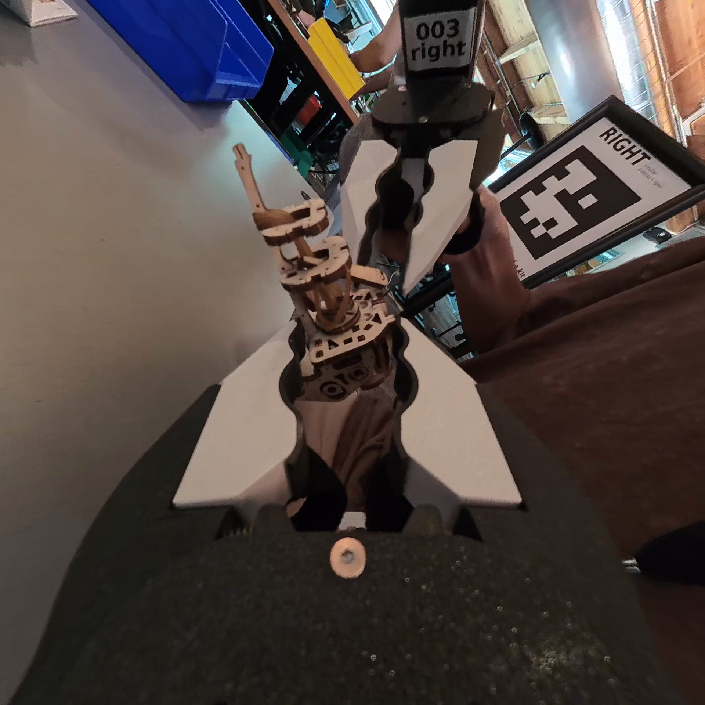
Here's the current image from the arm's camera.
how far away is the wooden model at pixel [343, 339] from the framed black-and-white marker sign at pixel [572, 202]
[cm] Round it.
58 cm

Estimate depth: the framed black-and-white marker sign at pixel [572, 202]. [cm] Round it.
49 cm

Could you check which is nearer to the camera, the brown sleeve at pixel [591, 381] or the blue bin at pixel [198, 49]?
the brown sleeve

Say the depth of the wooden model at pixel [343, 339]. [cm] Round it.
12 cm

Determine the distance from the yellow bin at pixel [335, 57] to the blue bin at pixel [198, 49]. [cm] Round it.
138 cm

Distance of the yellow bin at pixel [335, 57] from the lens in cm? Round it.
132 cm

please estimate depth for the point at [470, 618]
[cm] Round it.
4 cm

